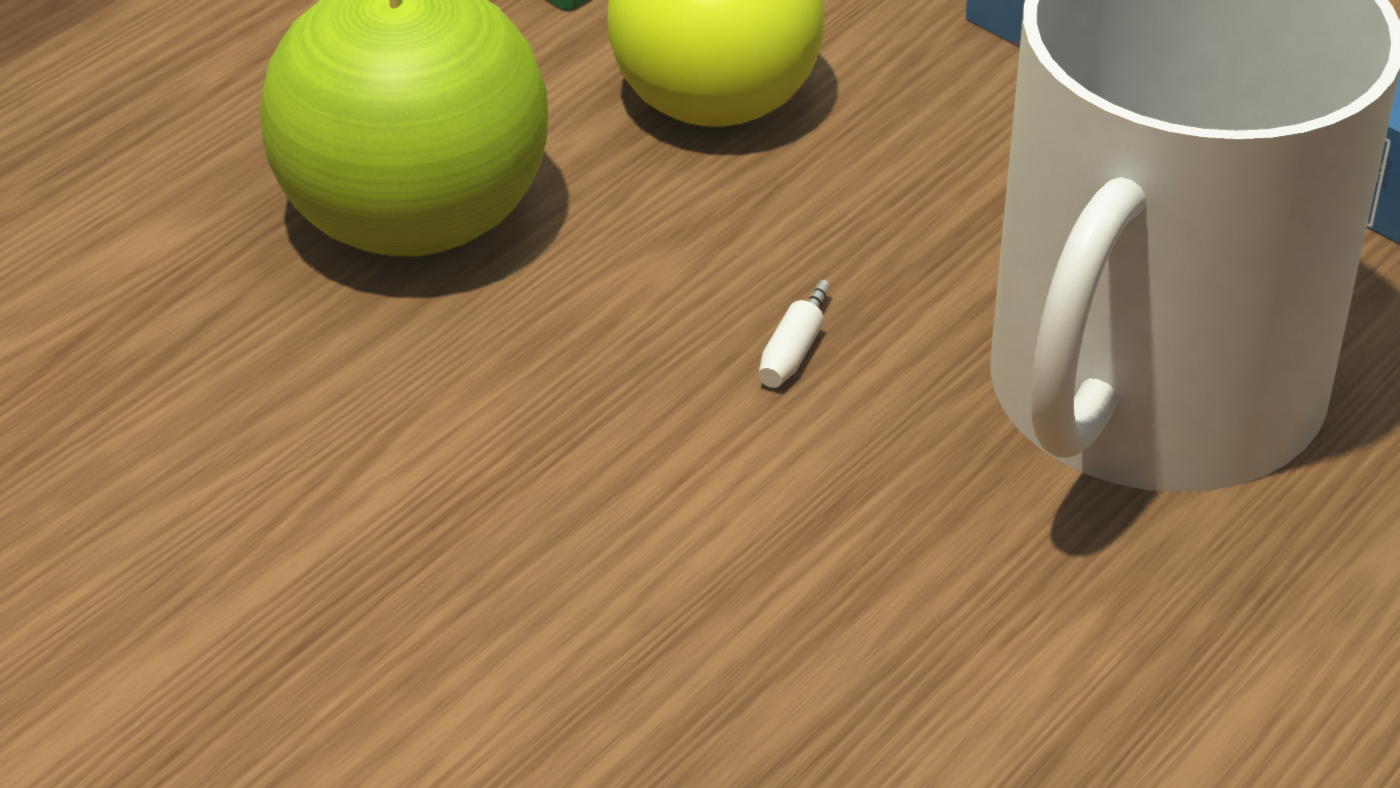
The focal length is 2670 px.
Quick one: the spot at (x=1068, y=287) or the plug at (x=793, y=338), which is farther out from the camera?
The plug at (x=793, y=338).
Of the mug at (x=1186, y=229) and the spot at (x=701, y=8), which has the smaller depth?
The mug at (x=1186, y=229).
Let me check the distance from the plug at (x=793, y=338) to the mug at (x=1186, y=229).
123 millimetres.
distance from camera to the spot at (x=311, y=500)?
662 millimetres.
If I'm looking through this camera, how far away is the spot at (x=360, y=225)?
699 millimetres.
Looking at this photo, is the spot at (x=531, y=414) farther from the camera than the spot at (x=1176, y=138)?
Yes.
